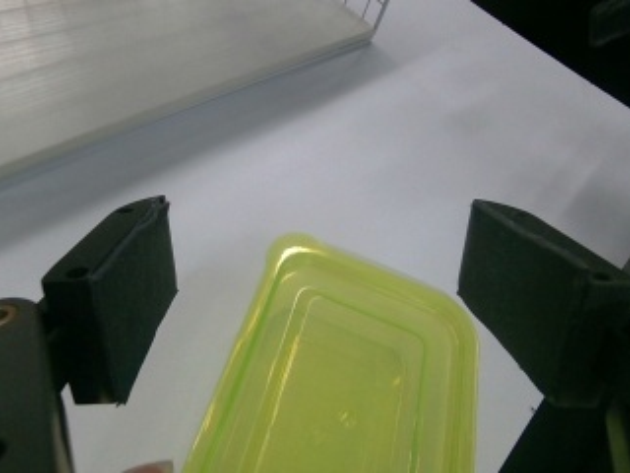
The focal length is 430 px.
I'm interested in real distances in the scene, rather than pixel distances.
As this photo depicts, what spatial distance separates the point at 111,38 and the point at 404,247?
268 millimetres

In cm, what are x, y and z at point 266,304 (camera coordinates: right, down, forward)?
(-2.2, 3.1, 19.4)

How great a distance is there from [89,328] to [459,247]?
0.28 meters

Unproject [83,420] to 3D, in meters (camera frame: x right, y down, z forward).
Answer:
(-0.106, 0.084, 0.189)

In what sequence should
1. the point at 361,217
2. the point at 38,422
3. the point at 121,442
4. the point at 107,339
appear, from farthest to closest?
the point at 361,217, the point at 121,442, the point at 107,339, the point at 38,422

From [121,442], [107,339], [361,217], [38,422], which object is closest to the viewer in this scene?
[38,422]

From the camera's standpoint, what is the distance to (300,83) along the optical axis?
367mm

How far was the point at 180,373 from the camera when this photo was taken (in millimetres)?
212

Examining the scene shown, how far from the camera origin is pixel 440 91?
42.1cm

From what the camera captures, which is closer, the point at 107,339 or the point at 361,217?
the point at 107,339

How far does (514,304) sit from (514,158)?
34.3 centimetres

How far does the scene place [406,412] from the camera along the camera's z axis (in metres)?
0.19

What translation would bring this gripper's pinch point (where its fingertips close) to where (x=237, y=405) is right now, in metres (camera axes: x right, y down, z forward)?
(-0.034, 0.065, 0.056)

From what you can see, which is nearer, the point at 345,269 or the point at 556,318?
the point at 556,318

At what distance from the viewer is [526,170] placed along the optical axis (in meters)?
0.39

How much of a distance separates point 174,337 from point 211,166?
123mm

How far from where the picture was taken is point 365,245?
29.1cm

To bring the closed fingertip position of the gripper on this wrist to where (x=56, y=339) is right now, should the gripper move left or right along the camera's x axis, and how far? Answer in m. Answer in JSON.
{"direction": "left", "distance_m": 0.047}

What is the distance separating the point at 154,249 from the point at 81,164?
0.681 feet

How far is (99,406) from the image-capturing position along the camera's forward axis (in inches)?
7.62

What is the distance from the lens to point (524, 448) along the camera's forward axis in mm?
244

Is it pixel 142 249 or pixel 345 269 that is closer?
pixel 142 249

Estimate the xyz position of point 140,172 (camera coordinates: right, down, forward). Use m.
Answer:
(-0.114, -0.042, 0.272)

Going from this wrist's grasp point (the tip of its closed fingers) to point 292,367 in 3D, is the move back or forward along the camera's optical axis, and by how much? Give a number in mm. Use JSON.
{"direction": "forward", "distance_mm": 73}

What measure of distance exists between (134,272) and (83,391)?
2.3 centimetres

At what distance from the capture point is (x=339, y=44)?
398mm

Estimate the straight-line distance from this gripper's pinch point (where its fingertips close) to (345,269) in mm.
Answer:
108
